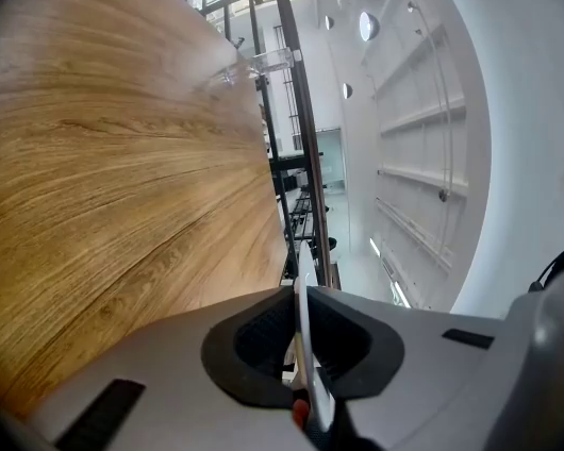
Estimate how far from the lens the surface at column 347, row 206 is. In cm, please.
about 547.2 centimetres
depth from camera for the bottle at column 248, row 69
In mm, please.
about 332 millimetres
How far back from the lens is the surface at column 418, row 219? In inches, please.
about 121.4 inches
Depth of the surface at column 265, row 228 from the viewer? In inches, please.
about 24.4 inches
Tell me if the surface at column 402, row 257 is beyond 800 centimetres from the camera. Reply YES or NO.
NO
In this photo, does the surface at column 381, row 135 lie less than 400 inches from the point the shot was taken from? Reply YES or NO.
YES
